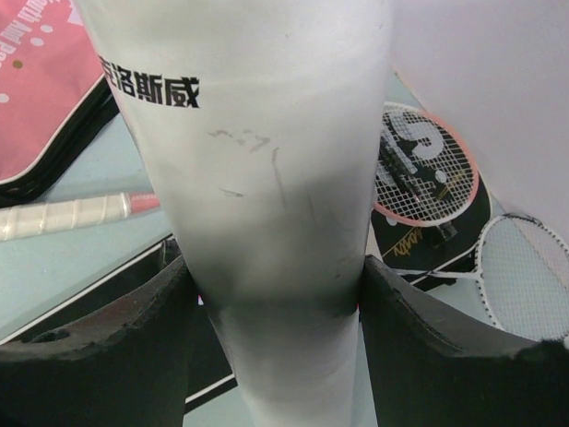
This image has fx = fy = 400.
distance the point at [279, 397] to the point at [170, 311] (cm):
7.3
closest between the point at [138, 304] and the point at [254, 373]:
point at [138, 304]
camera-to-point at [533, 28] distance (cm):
55.0
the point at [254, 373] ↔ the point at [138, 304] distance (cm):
6.8
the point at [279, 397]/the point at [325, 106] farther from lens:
point at [279, 397]
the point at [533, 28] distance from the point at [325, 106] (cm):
62.9
